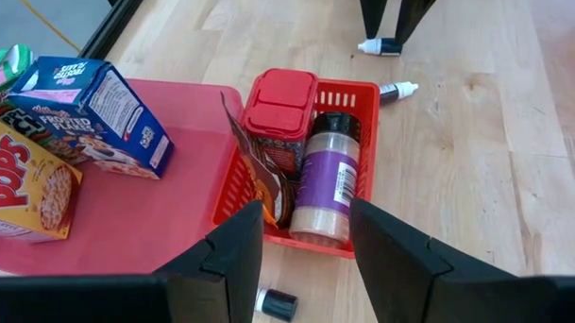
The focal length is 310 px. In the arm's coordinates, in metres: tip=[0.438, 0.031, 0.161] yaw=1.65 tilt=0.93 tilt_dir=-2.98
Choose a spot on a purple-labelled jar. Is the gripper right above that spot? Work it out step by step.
Purple-labelled jar: at (327, 178)
Going straight down, the gripper lands at: (310, 289)
Error right in the picture ~ 0.018 m
Error up in the picture ~ 0.072 m
Picture right, in the arm's axes = (cos(yaw), sin(yaw)) = (cos(1.65), sin(1.65)) = (-0.079, 0.997)
Picture up, in the arm's axes = (-sin(yaw), cos(yaw)) = (-0.997, -0.079)
Move = error right * picture right + error up * picture up = 0.018 * (-0.079, 0.997) + 0.072 * (-0.997, -0.079) = (-0.073, 0.012) m
Goal = tip + move = (0.438, 0.031) + (-0.073, 0.012) = (0.365, 0.043) m
Distance to move = sqrt((-0.073)**2 + 0.012**2) = 0.074 m
Lined up (within 0.02 m)? 0.074 >= 0.02, so no
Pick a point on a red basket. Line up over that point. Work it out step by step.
Red basket: at (353, 100)
Going straight down, the gripper lands at: (310, 289)
Error right in the picture ~ 0.049 m
Error up in the picture ~ 0.152 m
Picture right, in the arm's axes = (cos(yaw), sin(yaw)) = (cos(1.65), sin(1.65)) = (-0.079, 0.997)
Picture up, in the arm's axes = (-sin(yaw), cos(yaw)) = (-0.997, -0.079)
Move = error right * picture right + error up * picture up = 0.049 * (-0.079, 0.997) + 0.152 * (-0.997, -0.079) = (-0.155, 0.037) m
Goal = tip + move = (0.438, 0.031) + (-0.155, 0.037) = (0.283, 0.068) m
Distance to move = sqrt((-0.155)**2 + 0.037**2) = 0.159 m
Already lined up (within 0.02 m)? 0.159 >= 0.02, so no
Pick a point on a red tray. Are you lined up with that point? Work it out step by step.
Red tray: at (174, 210)
Going straight down, the gripper lands at: (310, 289)
Error right in the picture ~ -0.128 m
Error up in the picture ~ 0.073 m
Picture right, in the arm's axes = (cos(yaw), sin(yaw)) = (cos(1.65), sin(1.65)) = (-0.079, 0.997)
Picture up, in the arm's axes = (-sin(yaw), cos(yaw)) = (-0.997, -0.079)
Move = error right * picture right + error up * picture up = -0.128 * (-0.079, 0.997) + 0.073 * (-0.997, -0.079) = (-0.063, -0.133) m
Goal = tip + move = (0.438, 0.031) + (-0.063, -0.133) = (0.375, -0.102) m
Distance to move = sqrt((-0.063)**2 + (-0.133)**2) = 0.147 m
Lined up (within 0.02 m)? 0.147 >= 0.02, so no
